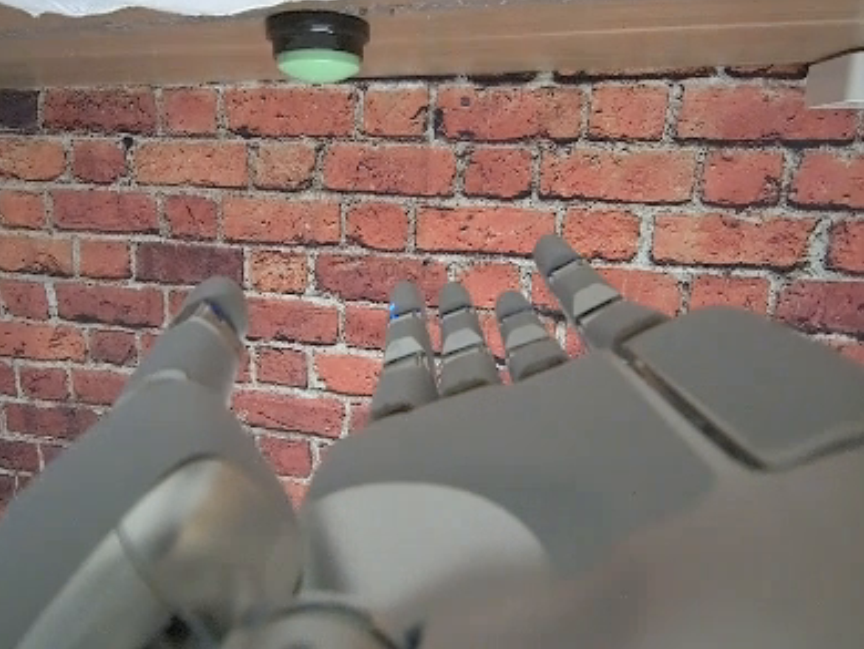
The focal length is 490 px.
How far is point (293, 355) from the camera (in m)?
0.736
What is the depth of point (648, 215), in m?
0.615
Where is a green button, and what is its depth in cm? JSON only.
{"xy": [313, 65], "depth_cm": 40.5}
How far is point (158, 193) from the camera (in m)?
0.735
